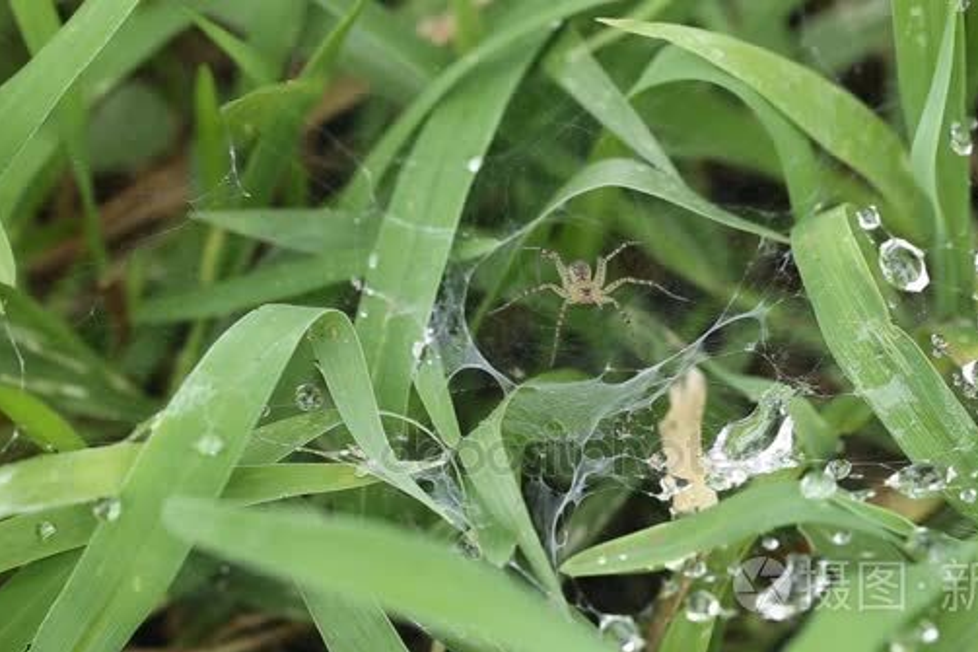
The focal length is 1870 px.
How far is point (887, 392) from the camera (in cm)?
21.2
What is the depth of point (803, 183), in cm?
24.3
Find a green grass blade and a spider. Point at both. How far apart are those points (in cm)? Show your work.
Green grass blade: pixel (428, 224), depth: about 23.5 cm
Spider: pixel (582, 287), depth: about 24.1 cm
Gap in the image plane: about 2.1 cm
Depth gap = 24.1 - 23.5 = 0.6 cm
Straight-line distance = sqrt(gap in the image plane^2 + depth gap^2) = sqrt(2.1^2 + 0.6^2) = 2.2 cm
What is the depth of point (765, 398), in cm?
21.8
